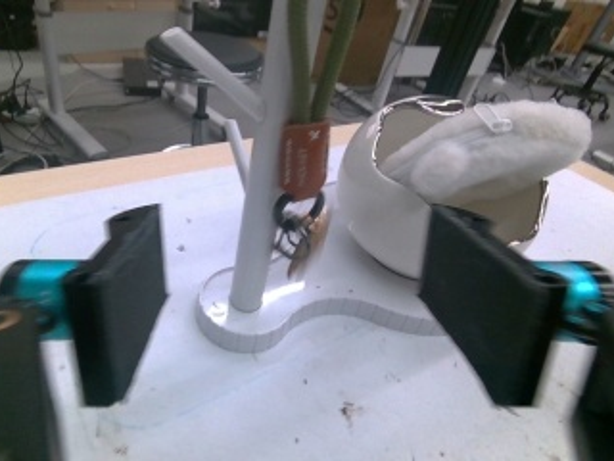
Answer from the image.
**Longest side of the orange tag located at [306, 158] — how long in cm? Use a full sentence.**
Tip to tip, the orange tag located at [306, 158] measures about 3.5 cm.

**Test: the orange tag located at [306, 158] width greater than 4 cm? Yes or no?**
No.

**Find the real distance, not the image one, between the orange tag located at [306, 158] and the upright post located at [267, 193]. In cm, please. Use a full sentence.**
The distance from the orange tag located at [306, 158] to the upright post located at [267, 193] is 2.8 cm.

